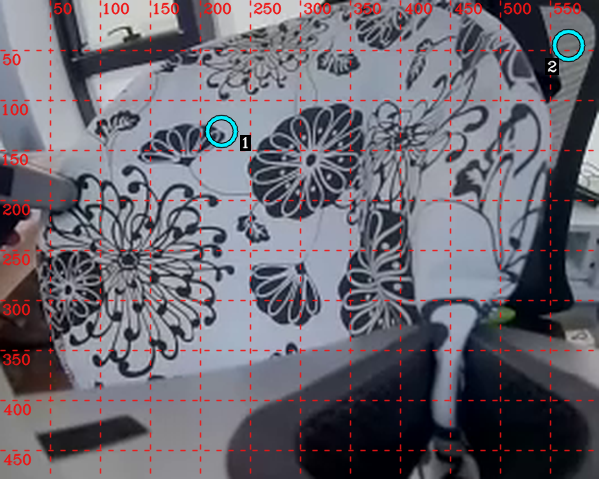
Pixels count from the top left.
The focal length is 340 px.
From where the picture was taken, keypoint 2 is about thirty centimetres away.
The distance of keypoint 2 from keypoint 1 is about forty-three centimetres.
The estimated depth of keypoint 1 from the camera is twenty-six centimetres.
